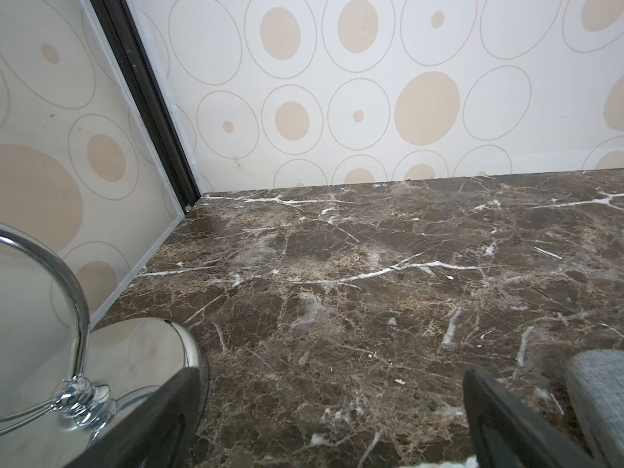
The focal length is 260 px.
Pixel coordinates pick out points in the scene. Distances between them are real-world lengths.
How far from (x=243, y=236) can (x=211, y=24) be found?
294 mm

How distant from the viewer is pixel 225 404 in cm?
20.0

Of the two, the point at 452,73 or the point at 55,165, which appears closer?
the point at 55,165

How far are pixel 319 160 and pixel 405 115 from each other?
162mm

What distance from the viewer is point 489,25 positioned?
0.352 m

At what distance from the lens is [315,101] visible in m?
0.427

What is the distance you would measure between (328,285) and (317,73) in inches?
12.26

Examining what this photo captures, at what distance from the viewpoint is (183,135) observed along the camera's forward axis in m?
0.478

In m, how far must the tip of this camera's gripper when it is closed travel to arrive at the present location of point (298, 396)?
0.120

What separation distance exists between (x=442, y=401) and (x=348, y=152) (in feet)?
1.244

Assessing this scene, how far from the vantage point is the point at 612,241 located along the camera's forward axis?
270mm

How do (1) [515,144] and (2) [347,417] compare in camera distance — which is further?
(1) [515,144]

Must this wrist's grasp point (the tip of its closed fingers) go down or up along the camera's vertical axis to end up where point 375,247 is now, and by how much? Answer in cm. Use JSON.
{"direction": "up", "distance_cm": 3.4}

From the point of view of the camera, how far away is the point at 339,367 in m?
0.208

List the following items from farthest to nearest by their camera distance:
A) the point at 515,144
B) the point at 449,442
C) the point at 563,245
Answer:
1. the point at 515,144
2. the point at 563,245
3. the point at 449,442

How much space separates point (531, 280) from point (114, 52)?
1.939 ft

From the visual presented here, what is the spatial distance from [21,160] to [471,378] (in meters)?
0.415

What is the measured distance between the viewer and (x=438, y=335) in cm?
21.6

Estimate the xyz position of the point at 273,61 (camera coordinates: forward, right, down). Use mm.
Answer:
(404, -57, -247)

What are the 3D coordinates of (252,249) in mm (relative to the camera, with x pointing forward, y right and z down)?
(343, -75, 18)

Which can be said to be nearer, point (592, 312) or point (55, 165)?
point (592, 312)

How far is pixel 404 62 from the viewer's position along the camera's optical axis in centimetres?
38.6

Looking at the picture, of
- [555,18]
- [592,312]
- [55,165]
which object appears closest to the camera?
[592,312]

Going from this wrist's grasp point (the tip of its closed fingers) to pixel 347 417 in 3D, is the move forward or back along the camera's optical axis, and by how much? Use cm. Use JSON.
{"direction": "forward", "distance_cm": 8.5}

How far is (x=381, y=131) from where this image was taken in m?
0.441

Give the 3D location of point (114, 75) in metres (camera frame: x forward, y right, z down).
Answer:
(0.399, -0.282, -0.215)

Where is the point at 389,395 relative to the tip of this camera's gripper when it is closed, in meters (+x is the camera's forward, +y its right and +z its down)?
(0.091, 0.050, 0.059)
